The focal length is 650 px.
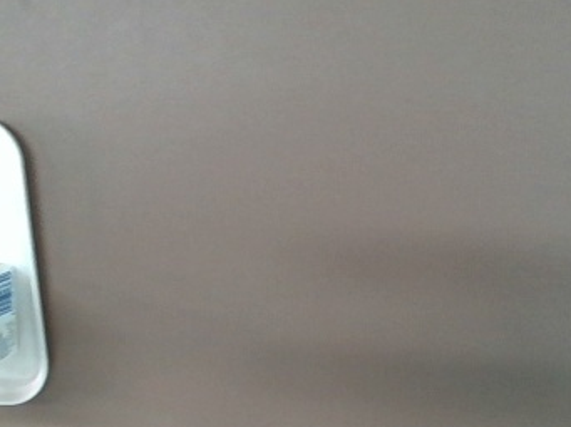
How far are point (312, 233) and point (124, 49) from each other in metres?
0.180

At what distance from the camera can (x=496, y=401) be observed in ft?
1.538

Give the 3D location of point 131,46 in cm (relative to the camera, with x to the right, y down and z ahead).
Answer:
(-10.5, -11.3, 44.4)

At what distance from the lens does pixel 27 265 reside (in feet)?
1.539

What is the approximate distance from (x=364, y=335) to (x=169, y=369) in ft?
0.483

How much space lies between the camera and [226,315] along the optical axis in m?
0.470

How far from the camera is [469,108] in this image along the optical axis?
1.438ft

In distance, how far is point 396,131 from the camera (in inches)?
17.45

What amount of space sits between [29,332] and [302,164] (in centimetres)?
24.2

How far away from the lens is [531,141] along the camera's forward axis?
440mm

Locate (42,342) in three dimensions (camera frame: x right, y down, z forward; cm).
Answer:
(-18.4, 9.7, 47.3)

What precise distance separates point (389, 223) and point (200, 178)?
135 mm

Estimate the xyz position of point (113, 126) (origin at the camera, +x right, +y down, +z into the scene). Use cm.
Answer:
(-12.1, -6.1, 45.3)

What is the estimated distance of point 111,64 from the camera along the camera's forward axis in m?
0.446

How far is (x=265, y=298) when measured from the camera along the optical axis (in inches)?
18.36

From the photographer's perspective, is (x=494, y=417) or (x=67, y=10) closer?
(x=67, y=10)

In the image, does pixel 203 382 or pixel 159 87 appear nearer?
pixel 159 87

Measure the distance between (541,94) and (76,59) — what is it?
1.018 feet

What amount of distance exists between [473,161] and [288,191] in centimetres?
12.4

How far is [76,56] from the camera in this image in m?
0.447

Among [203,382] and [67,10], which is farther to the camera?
[203,382]
